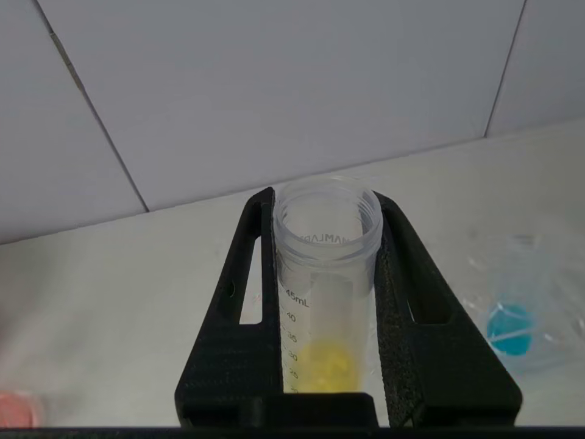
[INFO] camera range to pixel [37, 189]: 39.6 centimetres
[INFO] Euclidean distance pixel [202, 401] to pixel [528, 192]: 42.9 centimetres
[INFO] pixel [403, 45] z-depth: 36.5 centimetres
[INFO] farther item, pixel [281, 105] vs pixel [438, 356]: Pixel [281, 105]
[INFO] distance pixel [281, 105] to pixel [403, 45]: 12.7 centimetres
